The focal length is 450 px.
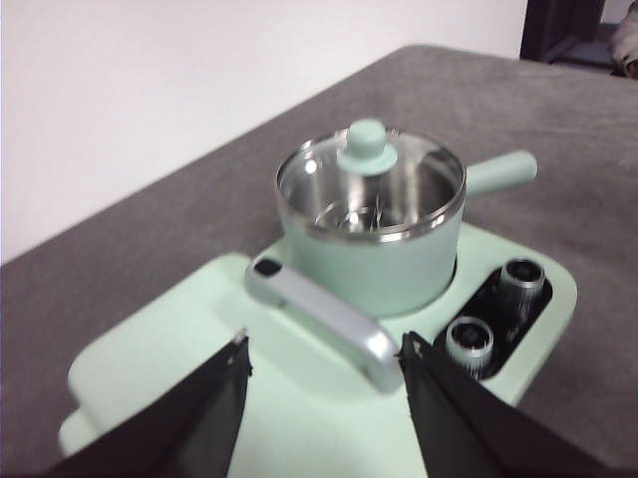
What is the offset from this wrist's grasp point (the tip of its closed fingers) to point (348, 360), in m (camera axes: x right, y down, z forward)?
(0.014, 0.053, 0.184)

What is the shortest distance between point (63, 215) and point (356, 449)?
0.54 metres

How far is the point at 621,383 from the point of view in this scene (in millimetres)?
371

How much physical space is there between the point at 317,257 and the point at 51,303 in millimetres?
354

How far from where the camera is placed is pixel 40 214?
59.4cm

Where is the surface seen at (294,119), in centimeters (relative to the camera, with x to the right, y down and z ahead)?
(-5.7, -21.5, 80.8)

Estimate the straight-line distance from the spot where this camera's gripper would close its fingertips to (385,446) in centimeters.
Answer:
17.1

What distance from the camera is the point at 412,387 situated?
0.357ft

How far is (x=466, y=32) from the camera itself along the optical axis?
1210 millimetres

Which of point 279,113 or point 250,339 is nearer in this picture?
point 250,339

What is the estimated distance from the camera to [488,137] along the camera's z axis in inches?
27.12

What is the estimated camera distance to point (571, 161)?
61.8cm

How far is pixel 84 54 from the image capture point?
562 millimetres

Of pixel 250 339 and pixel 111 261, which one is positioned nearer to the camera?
pixel 250 339

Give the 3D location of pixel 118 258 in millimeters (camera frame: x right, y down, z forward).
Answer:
(-258, 23, 562)

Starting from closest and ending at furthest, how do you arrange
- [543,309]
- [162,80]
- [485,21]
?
1. [543,309]
2. [162,80]
3. [485,21]

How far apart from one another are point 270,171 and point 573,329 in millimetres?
445

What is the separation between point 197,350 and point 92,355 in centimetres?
8.2

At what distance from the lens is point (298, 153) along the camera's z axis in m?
0.41

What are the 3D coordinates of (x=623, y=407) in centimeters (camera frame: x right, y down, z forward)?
(23.3, 13.2, 35.5)

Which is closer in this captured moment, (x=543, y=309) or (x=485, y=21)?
(x=543, y=309)

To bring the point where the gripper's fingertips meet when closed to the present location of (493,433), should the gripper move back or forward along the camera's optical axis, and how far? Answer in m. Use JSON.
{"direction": "back", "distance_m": 0.049}

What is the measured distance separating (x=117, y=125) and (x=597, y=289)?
24.25 inches

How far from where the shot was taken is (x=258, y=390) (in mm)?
302

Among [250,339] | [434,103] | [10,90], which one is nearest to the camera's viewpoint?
[250,339]

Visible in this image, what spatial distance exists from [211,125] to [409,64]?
0.45 meters

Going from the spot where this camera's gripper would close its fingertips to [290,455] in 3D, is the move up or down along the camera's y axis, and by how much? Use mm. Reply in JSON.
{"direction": "down", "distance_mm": 97}
